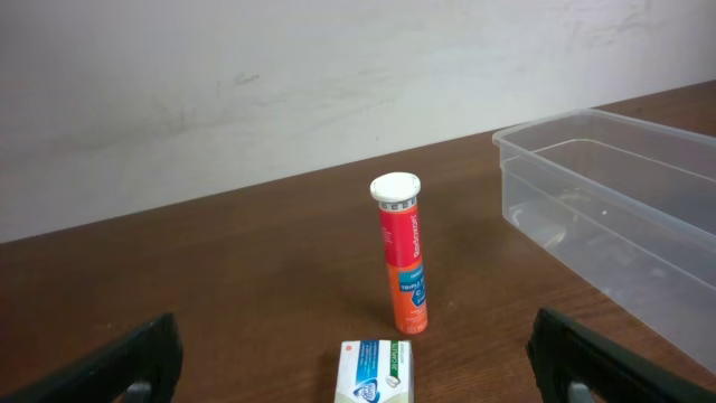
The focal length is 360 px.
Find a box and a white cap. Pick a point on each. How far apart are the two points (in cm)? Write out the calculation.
Box: pixel (376, 359), depth ≈ 25.5 cm
White cap: pixel (396, 186), depth ≈ 24.3 cm
Gap across the image ≈ 12.2 cm
Depth gap = 25.5 - 24.3 = 1.2 cm
Distance = √(gap across the image² + depth gap²) = √(12.2² + 1.2²) = 12.3 cm
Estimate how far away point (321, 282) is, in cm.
37.8
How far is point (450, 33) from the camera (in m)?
0.572
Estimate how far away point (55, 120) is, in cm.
53.0
